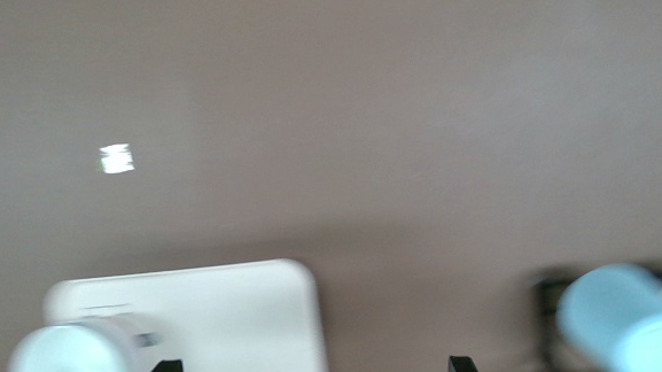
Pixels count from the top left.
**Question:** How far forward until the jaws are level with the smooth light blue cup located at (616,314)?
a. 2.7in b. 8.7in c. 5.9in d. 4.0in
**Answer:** c

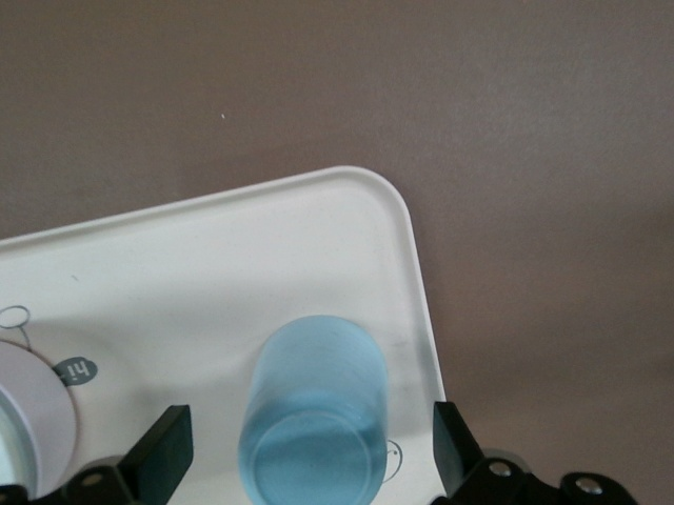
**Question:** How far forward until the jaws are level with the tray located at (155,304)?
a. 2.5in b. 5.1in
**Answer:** a

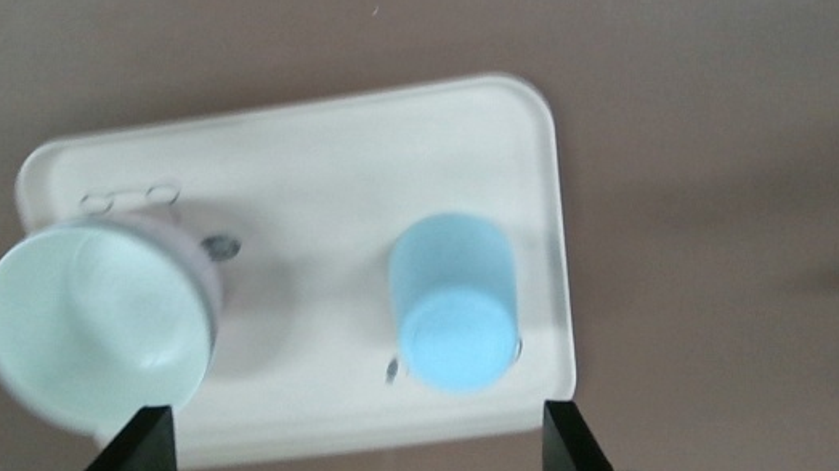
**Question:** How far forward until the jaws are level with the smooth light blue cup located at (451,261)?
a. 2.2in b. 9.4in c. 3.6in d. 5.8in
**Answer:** d

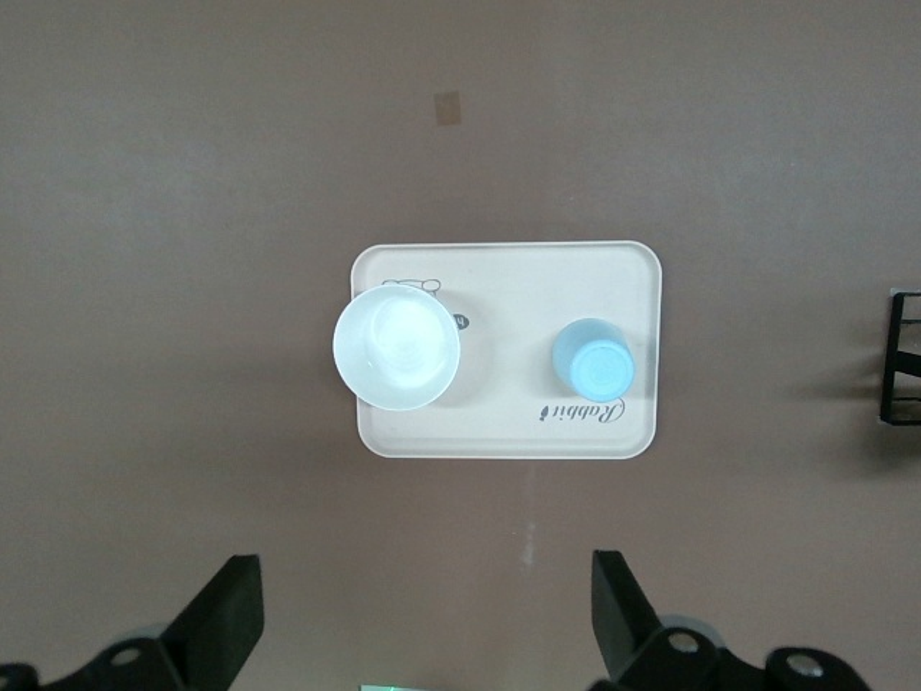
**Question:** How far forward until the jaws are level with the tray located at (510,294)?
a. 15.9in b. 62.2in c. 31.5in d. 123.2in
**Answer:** a

